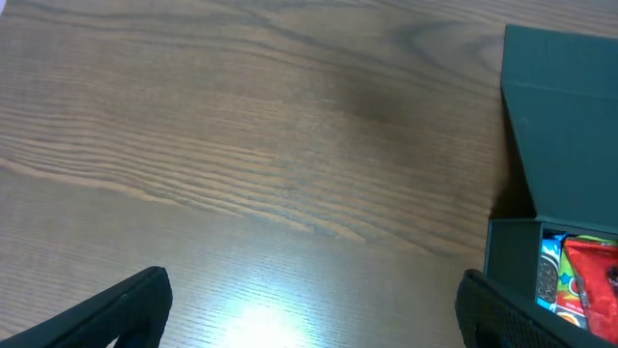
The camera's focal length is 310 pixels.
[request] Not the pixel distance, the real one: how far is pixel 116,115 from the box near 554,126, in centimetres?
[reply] In the real scene, pixel 116,115 and the box near 554,126 are separated by 51 cm, point to point.
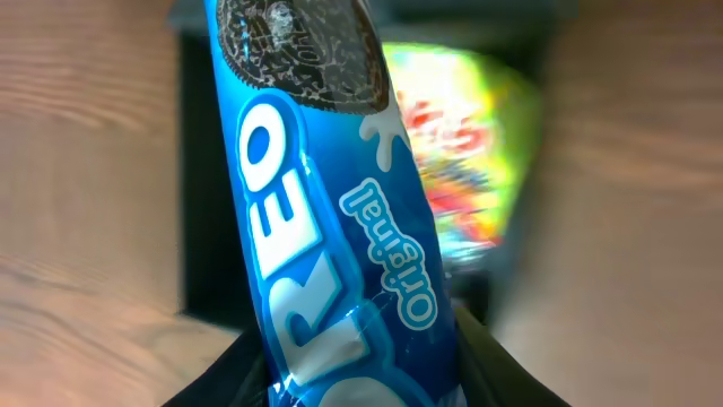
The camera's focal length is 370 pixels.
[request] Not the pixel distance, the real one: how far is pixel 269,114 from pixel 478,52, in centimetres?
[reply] In the real scene, pixel 269,114 and pixel 478,52 are separated by 18 cm, point to point.
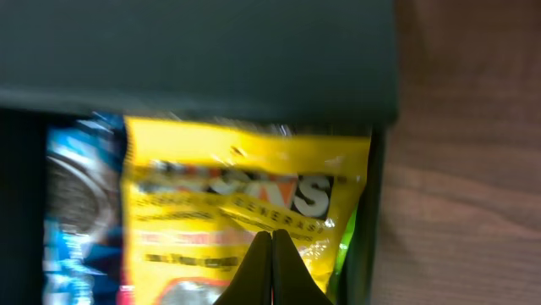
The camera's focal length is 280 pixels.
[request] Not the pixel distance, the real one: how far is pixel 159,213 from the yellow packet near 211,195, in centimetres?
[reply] In the real scene, pixel 159,213 and the yellow packet near 211,195 are separated by 3 cm, point to point.
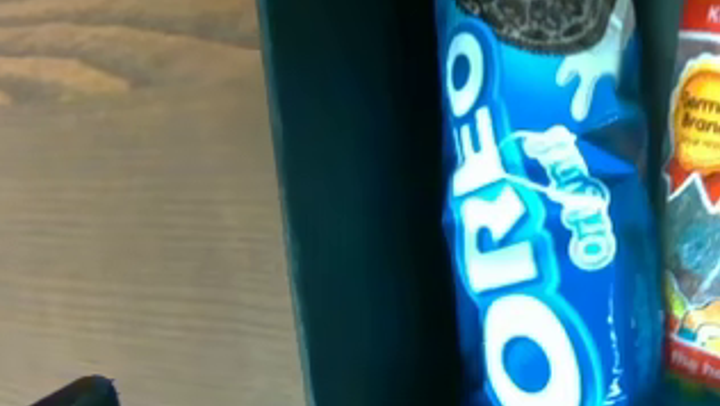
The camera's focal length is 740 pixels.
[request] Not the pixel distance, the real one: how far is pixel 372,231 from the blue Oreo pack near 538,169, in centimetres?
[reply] In the real scene, pixel 372,231 and the blue Oreo pack near 538,169 are separated by 4 cm, point to point.
